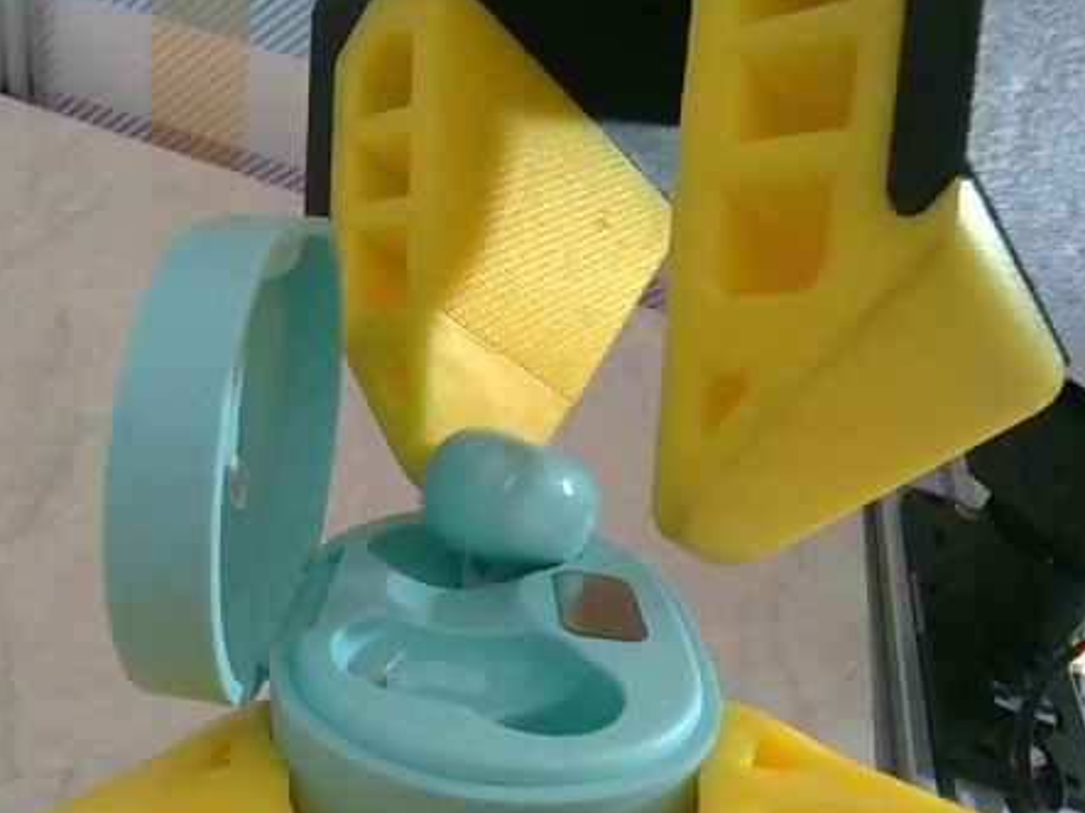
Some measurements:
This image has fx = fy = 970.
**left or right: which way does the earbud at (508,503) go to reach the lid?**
left

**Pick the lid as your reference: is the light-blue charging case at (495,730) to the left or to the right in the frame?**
right

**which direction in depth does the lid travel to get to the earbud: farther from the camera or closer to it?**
farther

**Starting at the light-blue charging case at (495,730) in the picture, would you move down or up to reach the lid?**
up

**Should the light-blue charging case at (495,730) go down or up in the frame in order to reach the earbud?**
up

